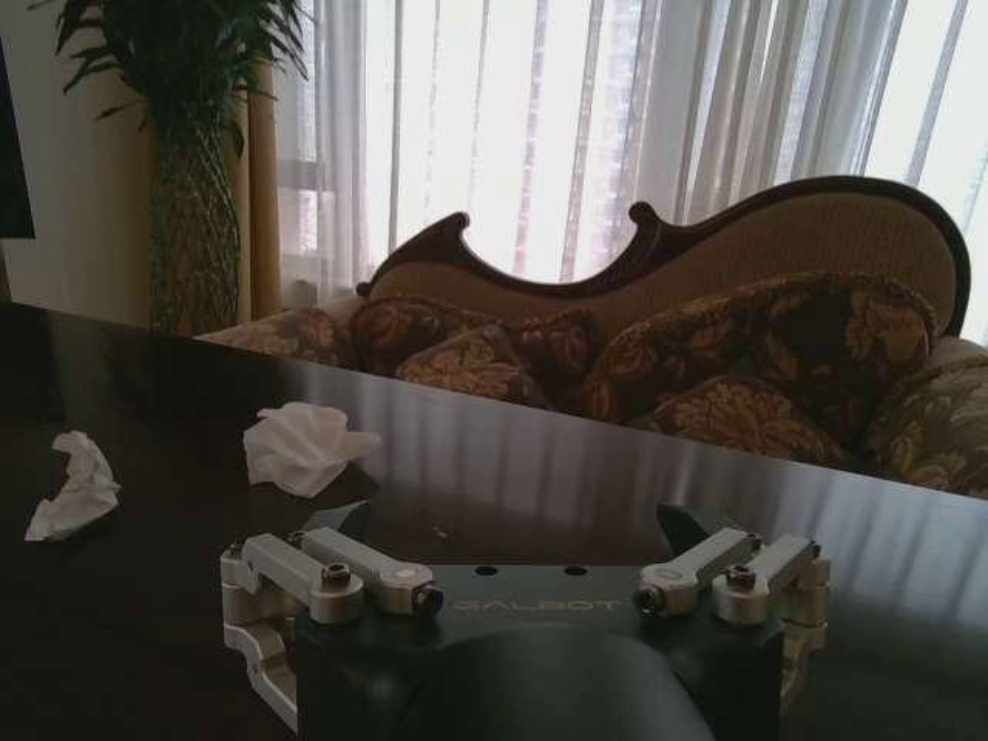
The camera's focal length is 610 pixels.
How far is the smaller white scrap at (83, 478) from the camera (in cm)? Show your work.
Actual size ≈ 6.2 cm
Endpoints: (65, 538), (95, 442)
Size in pixels = √((95 − 65)² + (538 − 442)²) = 101 px
Distance = focal length × actual size / size in pixels = 610 × 6.2 / 101 = 37.4 cm
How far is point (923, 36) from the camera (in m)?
1.81
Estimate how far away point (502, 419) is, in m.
0.56
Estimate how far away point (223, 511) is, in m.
0.38
